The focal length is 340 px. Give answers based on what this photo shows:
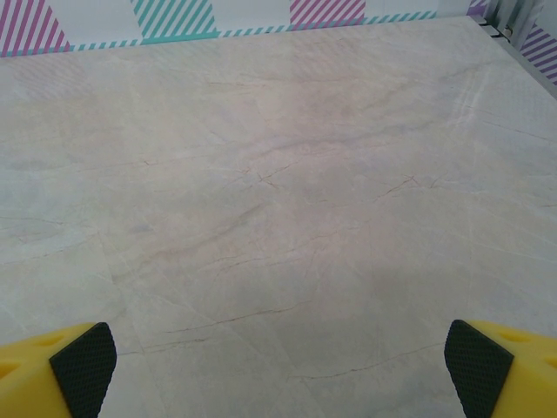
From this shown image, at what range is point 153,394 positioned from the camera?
151mm

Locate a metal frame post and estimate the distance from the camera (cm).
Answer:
[502,13], 38.4 cm

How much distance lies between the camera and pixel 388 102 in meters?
0.281

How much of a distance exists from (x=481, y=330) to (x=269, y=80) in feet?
0.914

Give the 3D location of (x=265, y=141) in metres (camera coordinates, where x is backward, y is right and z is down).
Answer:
(-0.257, -0.007, -0.052)

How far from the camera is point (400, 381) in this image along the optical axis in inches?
5.85

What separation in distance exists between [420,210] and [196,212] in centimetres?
13.9

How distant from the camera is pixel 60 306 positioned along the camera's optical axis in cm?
18.0

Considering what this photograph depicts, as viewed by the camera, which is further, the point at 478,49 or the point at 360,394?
the point at 478,49

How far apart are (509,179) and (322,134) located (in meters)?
0.128

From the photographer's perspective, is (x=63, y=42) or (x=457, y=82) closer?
(x=457, y=82)

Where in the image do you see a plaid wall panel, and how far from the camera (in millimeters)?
(174,16), 375 millimeters

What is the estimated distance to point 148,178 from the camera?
0.239m

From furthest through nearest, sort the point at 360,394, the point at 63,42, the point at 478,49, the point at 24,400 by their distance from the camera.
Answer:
the point at 63,42
the point at 478,49
the point at 360,394
the point at 24,400

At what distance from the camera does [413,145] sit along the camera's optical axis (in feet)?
0.804

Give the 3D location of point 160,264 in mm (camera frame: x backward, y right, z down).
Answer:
(-193, -65, 31)

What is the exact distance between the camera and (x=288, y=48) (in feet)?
1.142

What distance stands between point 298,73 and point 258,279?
21.2 cm

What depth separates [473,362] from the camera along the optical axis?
0.081 m
